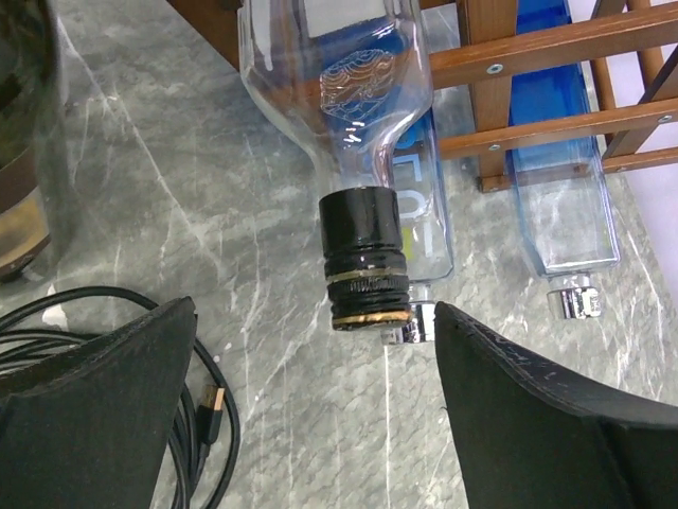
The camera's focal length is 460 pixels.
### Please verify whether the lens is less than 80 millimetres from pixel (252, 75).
Nope

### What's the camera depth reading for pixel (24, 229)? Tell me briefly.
Estimated at 142 millimetres.

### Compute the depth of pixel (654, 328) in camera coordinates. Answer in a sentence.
The depth is 519 millimetres.

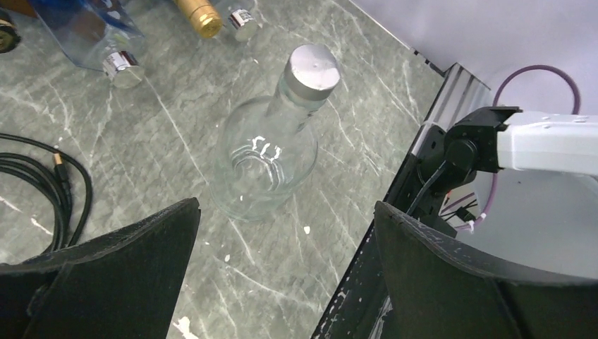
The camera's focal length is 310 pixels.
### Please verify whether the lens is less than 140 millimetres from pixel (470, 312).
Yep

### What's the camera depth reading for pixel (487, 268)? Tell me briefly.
Estimated at 70 millimetres.

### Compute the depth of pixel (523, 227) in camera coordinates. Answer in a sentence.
The depth is 525 millimetres.

